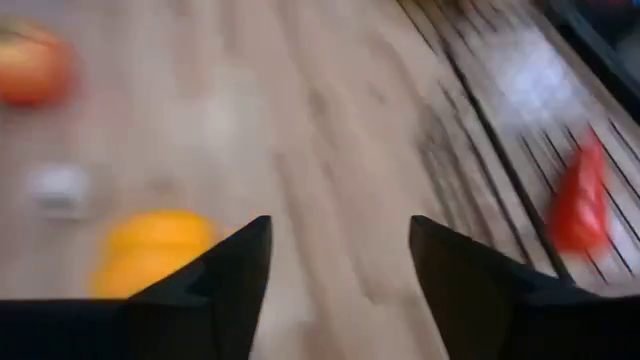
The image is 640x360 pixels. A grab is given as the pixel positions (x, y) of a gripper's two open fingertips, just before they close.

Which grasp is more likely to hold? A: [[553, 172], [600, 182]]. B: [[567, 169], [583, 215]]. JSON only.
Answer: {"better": "A", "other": "too_narrow"}

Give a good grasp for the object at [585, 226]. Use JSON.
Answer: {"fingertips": [[534, 213], [632, 249]]}

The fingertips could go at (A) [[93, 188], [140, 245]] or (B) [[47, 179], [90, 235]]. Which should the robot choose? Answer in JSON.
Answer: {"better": "B", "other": "finger_hits_object"}

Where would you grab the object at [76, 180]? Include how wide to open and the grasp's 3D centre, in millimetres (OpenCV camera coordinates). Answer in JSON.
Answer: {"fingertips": [[46, 231], [106, 173]], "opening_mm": 60, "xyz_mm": [-198, 19, 266]}

